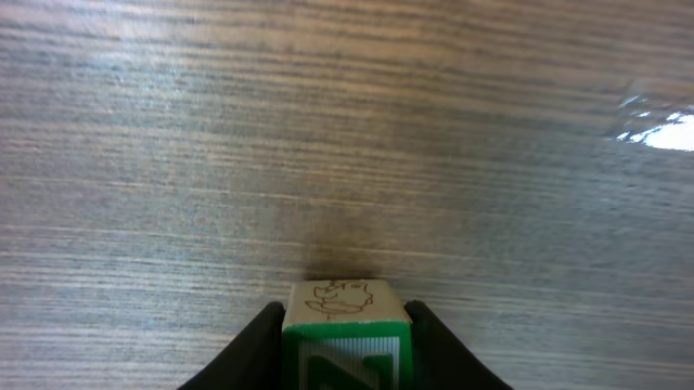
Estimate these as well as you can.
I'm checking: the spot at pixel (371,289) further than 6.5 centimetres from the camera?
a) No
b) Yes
b) Yes
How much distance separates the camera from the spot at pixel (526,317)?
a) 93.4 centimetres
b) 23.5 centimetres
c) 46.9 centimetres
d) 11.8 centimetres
d) 11.8 centimetres
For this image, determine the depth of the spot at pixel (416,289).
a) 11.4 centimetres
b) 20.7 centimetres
a) 11.4 centimetres
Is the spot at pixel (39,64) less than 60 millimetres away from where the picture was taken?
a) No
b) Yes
a) No
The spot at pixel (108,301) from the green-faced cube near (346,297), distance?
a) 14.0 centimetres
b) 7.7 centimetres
b) 7.7 centimetres
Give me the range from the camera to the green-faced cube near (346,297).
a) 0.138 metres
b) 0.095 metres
b) 0.095 metres
